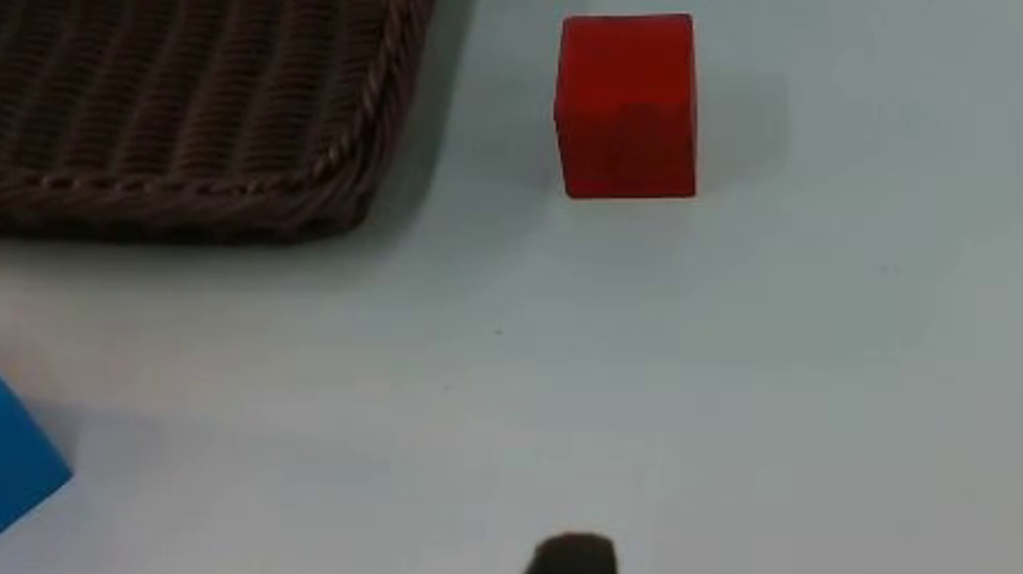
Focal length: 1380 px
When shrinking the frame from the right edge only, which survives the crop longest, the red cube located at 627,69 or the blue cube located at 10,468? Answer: The blue cube
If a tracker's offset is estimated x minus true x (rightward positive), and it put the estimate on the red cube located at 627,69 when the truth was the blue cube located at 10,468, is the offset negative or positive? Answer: Positive
